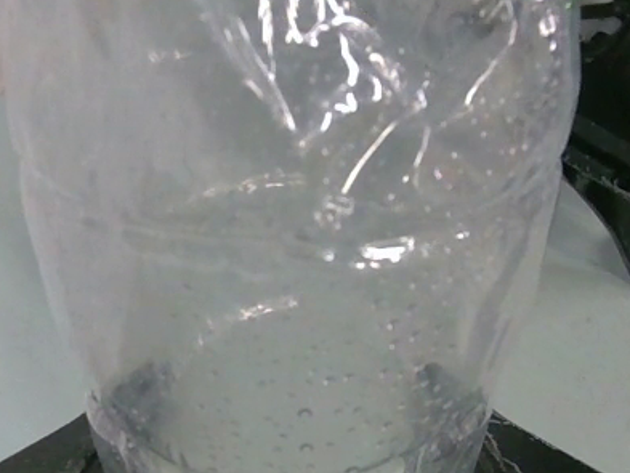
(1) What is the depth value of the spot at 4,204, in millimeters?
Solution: 528 millimetres
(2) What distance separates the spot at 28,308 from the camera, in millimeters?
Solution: 459 millimetres
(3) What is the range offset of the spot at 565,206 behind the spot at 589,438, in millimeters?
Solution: 80 millimetres
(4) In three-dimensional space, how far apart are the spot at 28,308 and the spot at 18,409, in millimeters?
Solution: 75 millimetres
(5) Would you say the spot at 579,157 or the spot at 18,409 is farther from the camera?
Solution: the spot at 18,409
